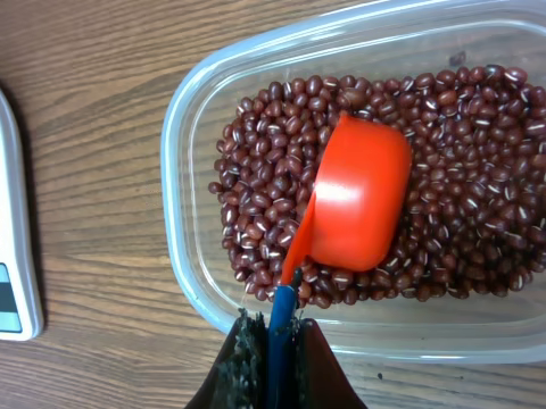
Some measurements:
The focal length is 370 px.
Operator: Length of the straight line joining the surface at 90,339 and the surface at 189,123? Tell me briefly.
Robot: Taking depth into account, the surface at 90,339 and the surface at 189,123 are 20.7 centimetres apart.
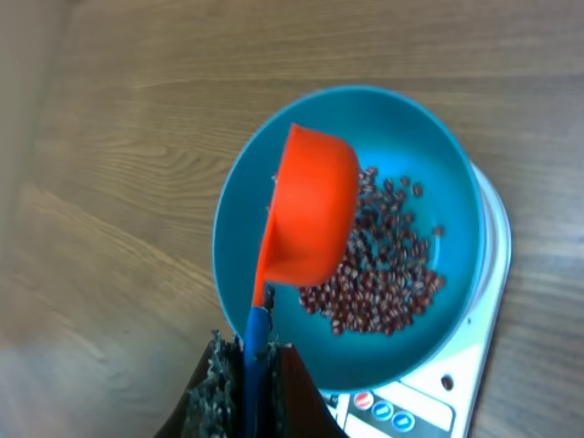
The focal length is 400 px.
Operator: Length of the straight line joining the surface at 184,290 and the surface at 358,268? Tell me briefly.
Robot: Taking depth into account, the surface at 184,290 and the surface at 358,268 are 23.6 centimetres apart.
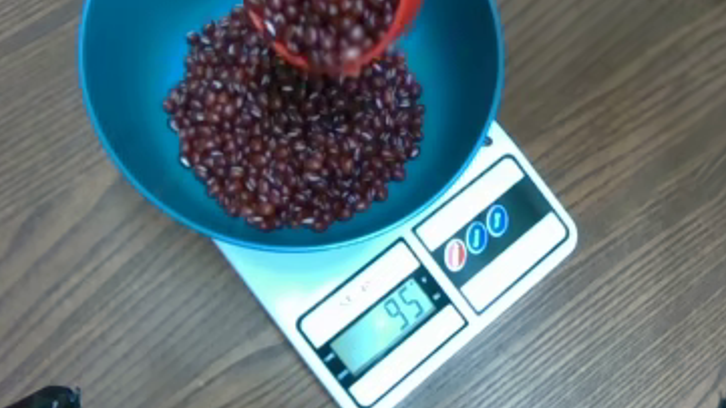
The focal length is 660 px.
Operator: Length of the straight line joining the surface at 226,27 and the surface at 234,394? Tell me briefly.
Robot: Taking depth into account, the surface at 226,27 and the surface at 234,394 are 18.0 centimetres apart.
